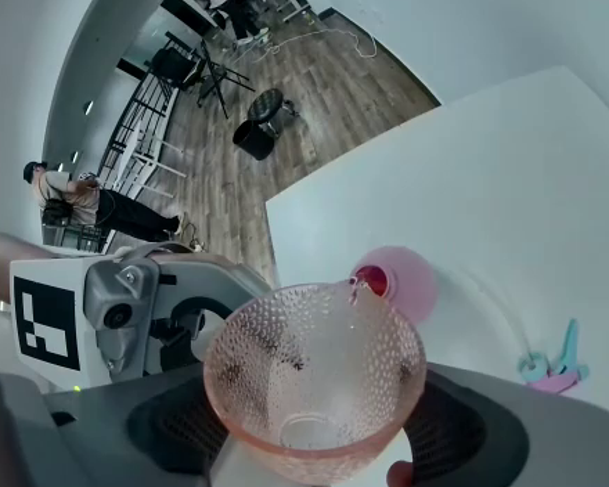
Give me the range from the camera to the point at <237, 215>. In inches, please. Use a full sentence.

The estimated depth of the point at <237, 215> from the camera is 71.4 inches.

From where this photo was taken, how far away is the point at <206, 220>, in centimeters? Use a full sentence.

The estimated depth of the point at <206, 220> from the camera is 207.8 centimeters.

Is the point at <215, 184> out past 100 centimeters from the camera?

Yes

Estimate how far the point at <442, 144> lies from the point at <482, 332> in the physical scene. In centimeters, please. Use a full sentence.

The point at <442, 144> lies at a distance from the point at <482, 332> of about 24.7 centimeters.

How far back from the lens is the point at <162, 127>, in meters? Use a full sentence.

Measured from the camera, the point at <162, 127> is 3.956 meters away.

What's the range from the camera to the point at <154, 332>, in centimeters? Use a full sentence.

From the viewpoint of this photo, the point at <154, 332> is 13.4 centimeters away.

